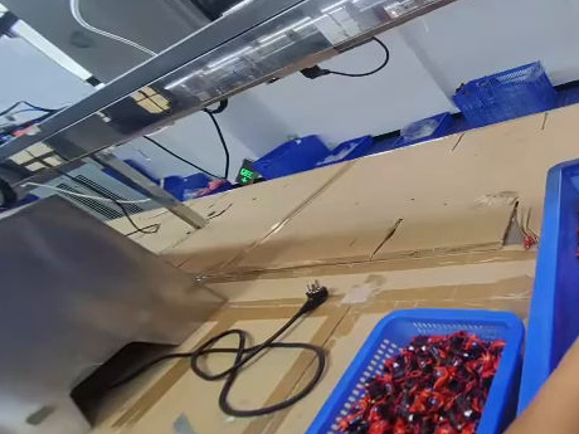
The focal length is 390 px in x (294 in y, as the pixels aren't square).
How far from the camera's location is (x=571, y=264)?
37.6 cm

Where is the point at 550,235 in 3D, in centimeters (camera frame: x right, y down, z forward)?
(26.7, 4.0, 37.6)

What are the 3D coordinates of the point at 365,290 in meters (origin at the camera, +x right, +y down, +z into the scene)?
(0.127, 0.171, 0.735)

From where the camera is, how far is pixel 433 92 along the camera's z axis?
3119 millimetres

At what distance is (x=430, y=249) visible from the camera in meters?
0.701

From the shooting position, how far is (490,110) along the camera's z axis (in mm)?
2560

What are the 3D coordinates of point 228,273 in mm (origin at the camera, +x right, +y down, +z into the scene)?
(-125, 178, 1205)

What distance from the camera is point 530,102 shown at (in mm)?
2243

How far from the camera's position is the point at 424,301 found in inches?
24.17

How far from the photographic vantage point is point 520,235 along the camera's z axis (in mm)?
569

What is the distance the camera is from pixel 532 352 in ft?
1.007

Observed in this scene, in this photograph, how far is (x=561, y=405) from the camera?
0.666ft
